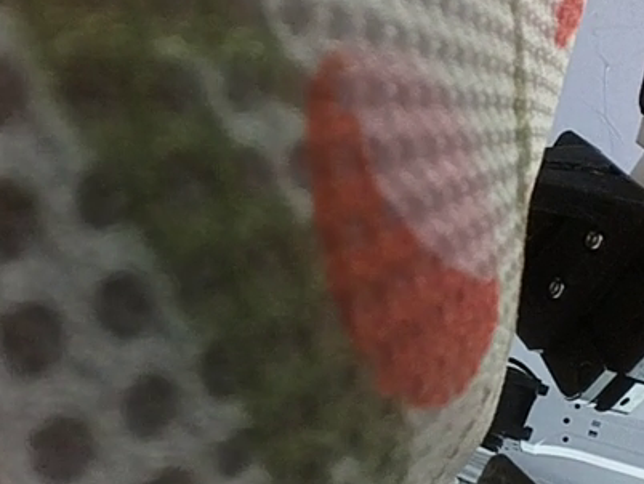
Input: Is it the case that the spot at pixel (500, 404) is closer to the camera than the spot at pixel (553, 241)?
(A) No
(B) Yes
Output: A
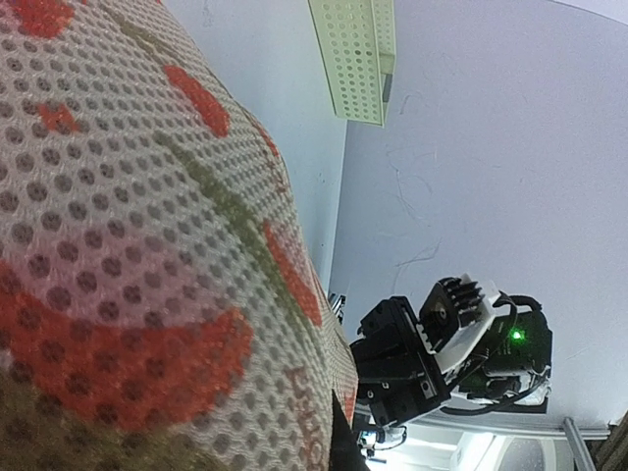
Input: Is it the case that the spot at pixel (342, 286) is closer to the camera than the spot at pixel (160, 416)?
(A) No
(B) Yes
Output: A
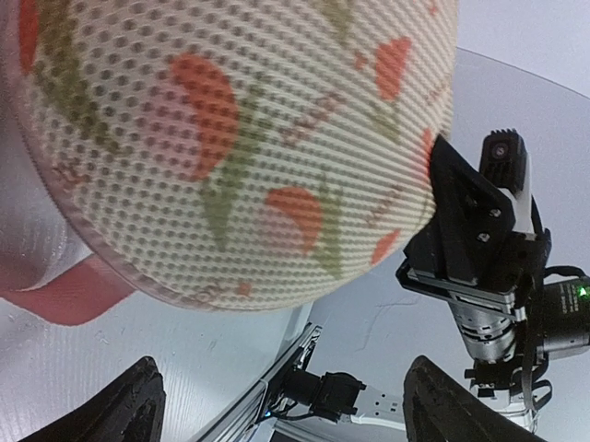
Input: Is it the case that the spot at pixel (253, 298) is closer to the camera than the spot at pixel (269, 151)?
(A) No
(B) Yes
Output: A
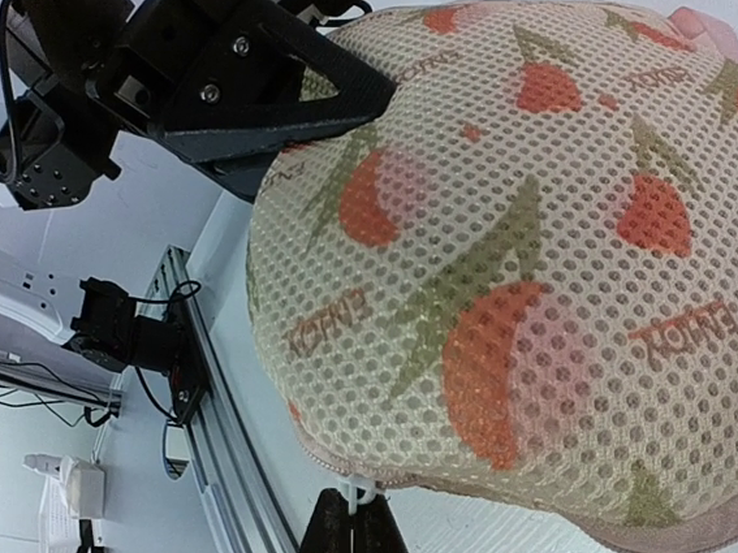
Input: Is it the case that the spot at pixel (404, 212) is closer to the camera than the spot at pixel (354, 154)?
(A) No
(B) Yes
Output: B
